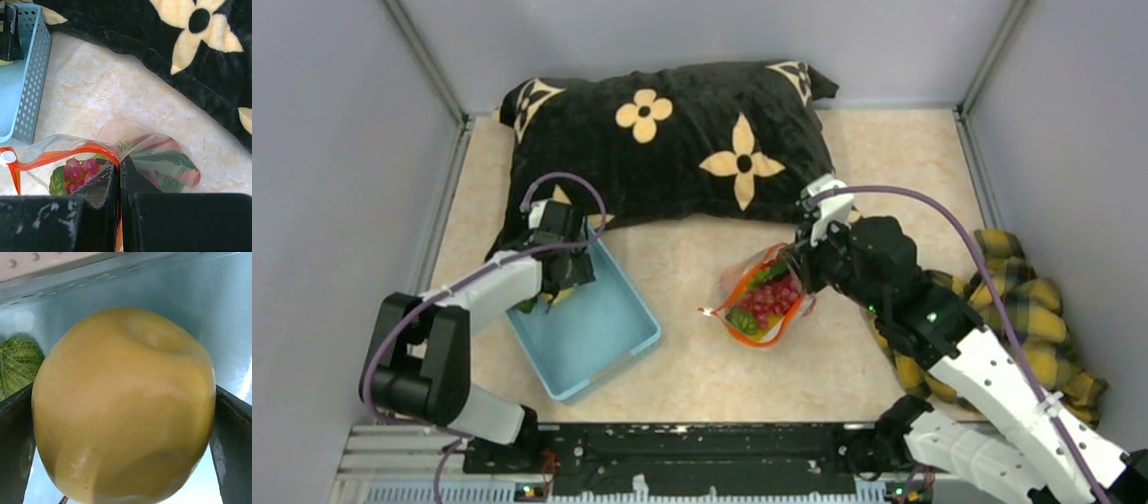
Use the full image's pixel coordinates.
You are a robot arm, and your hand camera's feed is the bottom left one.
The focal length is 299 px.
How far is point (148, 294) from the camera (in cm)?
15.0
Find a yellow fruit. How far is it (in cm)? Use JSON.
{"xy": [129, 390], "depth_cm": 9.4}
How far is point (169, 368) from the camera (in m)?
0.10
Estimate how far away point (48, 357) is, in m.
0.11
